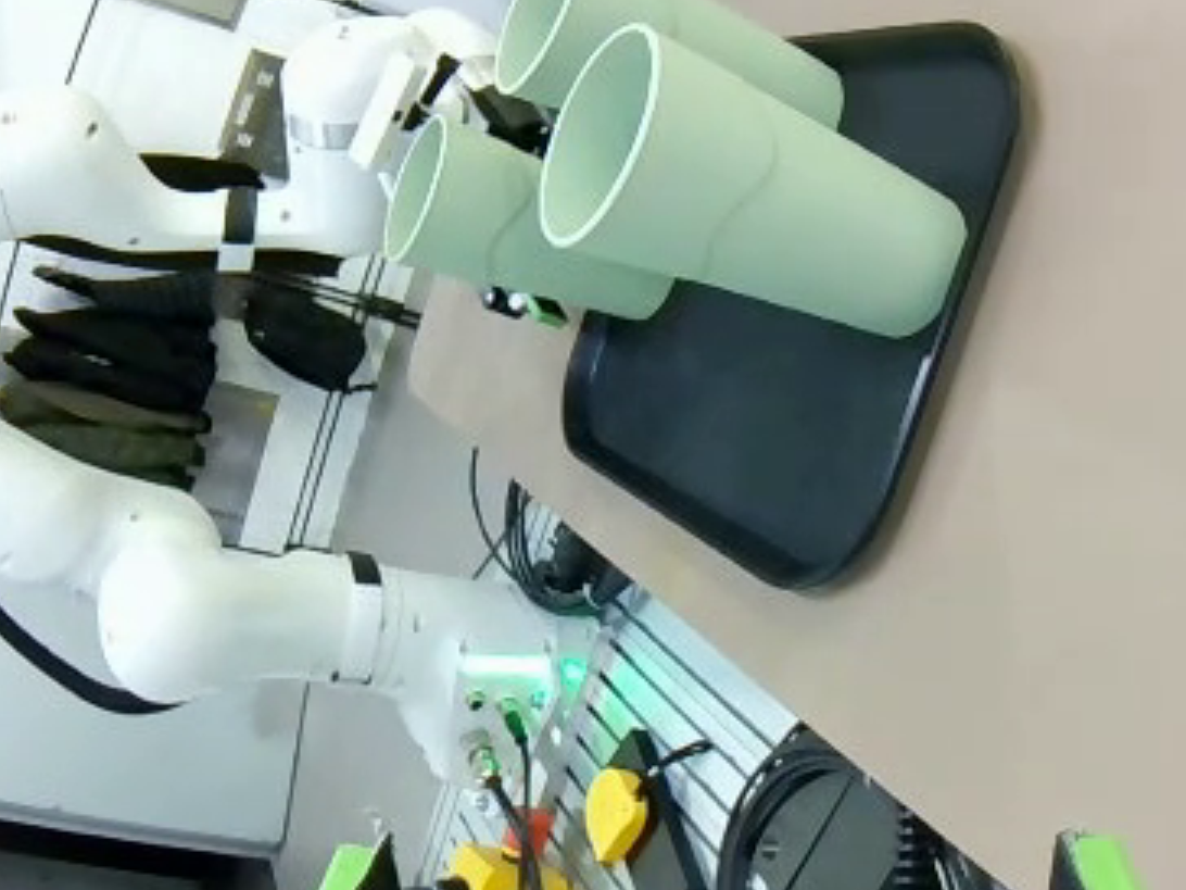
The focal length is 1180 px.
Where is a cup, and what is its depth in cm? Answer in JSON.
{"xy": [685, 174], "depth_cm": 39.1}
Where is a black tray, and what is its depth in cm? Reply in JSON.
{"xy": [760, 422], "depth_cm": 57.4}
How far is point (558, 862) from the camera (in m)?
0.940
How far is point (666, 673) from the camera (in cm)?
88.4
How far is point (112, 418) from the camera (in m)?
3.620
